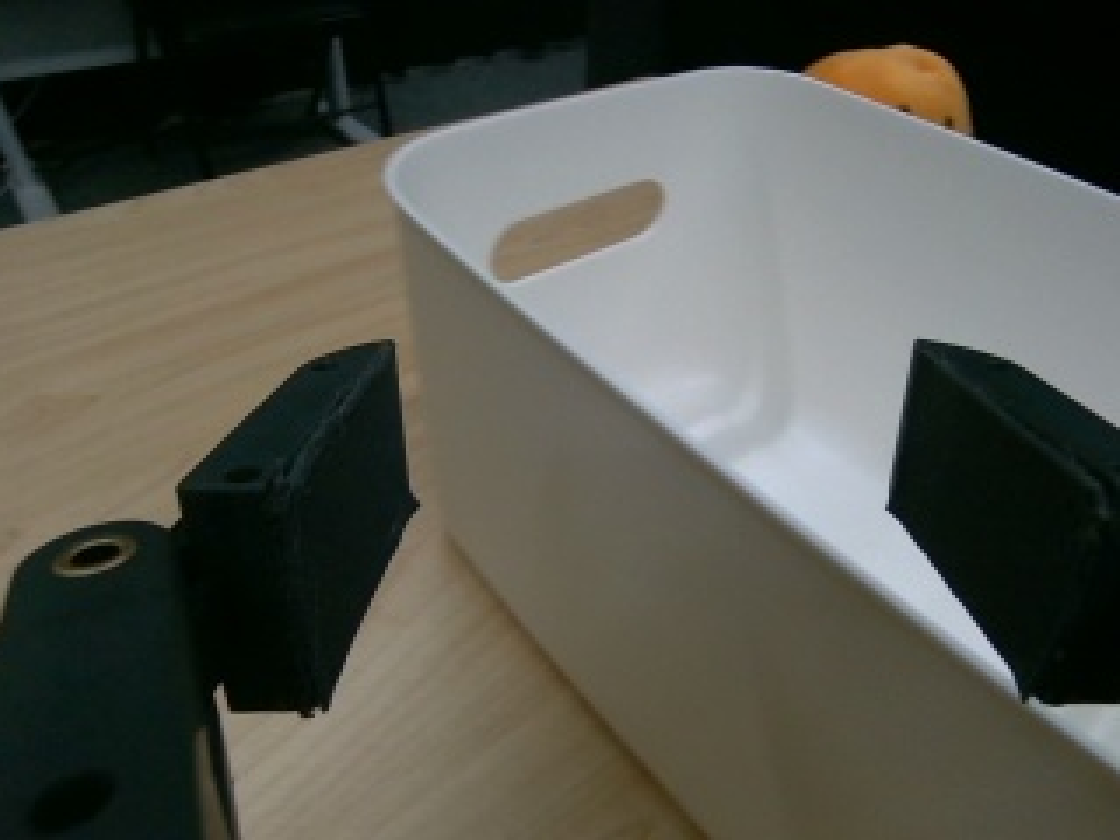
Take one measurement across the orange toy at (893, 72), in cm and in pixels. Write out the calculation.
Real size ≈ 6.6 cm
Endpoints: (839, 52), (967, 100)
Size in the image = √((967 - 839)² + (100 - 52)²) = 137 px
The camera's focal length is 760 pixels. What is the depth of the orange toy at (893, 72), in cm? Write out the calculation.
Depth = focal length × real size / size in the image = 760 × 6.6 / 137 = 36.6 cm
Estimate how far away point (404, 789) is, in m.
0.23
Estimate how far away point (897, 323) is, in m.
0.29
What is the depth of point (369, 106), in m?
2.06
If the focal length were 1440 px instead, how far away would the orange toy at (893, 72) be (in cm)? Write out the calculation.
Depth = focal length × real size / size in the image = 1440 × 6.6 / 137 = 69.4 cm
